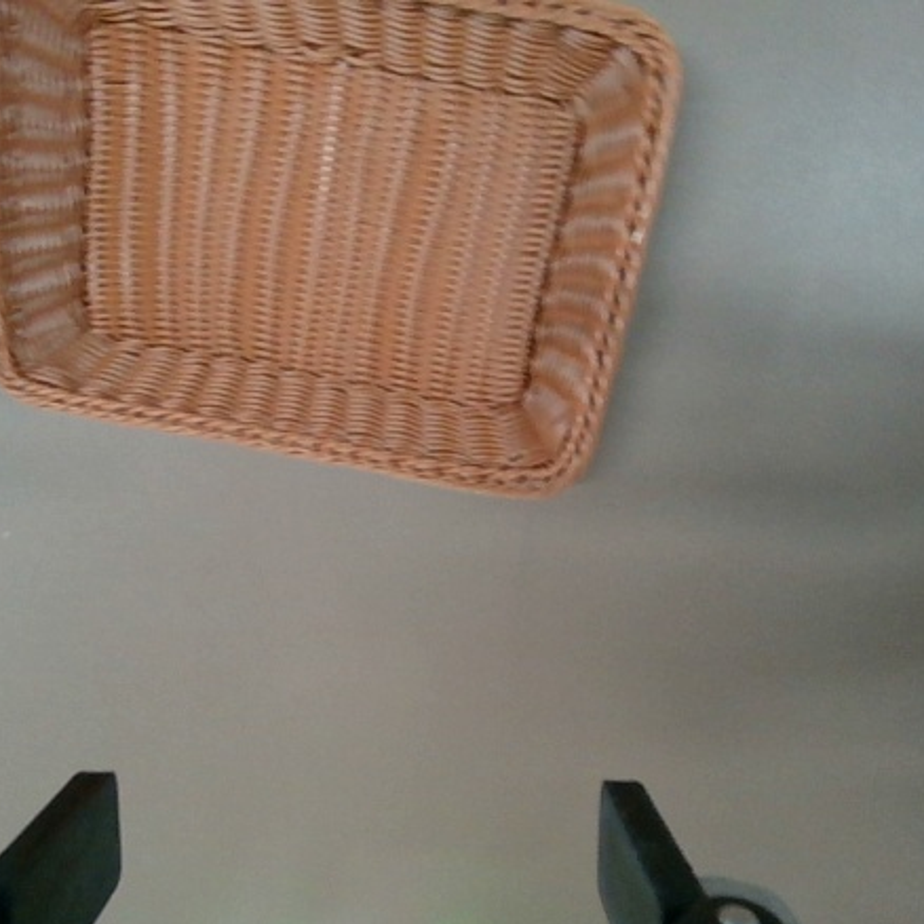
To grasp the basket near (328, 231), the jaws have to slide left.
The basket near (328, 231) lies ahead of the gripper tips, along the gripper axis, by 330 millimetres.
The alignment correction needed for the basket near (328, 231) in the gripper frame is 39 millimetres left and 200 millimetres up.
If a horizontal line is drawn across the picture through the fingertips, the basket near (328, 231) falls above it.
